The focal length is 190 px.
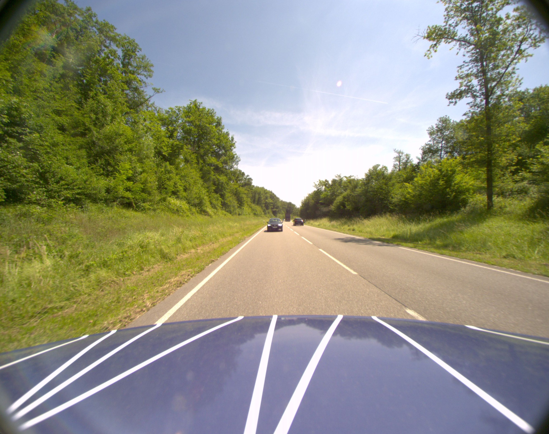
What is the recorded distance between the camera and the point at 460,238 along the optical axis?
34.8 feet

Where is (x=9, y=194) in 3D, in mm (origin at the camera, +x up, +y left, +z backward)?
(943, 10170, -7365)

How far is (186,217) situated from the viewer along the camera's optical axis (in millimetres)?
19599

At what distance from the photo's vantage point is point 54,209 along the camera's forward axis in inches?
319

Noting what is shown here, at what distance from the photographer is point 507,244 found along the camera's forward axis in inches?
340

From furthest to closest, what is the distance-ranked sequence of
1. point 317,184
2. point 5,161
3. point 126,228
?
point 317,184
point 126,228
point 5,161

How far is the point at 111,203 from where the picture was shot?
42.3 ft

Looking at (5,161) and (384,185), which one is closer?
(5,161)

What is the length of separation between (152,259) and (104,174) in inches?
420

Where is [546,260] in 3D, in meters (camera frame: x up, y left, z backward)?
(-1.37, -8.94, -6.37)

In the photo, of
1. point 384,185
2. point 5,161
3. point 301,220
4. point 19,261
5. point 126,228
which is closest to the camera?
point 19,261

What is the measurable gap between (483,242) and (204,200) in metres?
25.7

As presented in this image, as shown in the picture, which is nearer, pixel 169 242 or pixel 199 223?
pixel 169 242

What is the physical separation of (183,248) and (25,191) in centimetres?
634

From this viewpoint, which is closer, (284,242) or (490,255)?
(490,255)

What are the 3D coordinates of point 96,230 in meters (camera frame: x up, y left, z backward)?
(-0.51, 8.01, -8.61)

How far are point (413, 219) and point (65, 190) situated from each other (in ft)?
76.3

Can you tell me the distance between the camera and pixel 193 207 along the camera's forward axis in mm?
23043

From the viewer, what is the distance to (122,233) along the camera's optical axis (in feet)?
31.3

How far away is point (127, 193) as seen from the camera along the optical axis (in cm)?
1263

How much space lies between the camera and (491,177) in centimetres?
1322

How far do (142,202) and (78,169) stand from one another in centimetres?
479

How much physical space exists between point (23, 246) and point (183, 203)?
16377mm
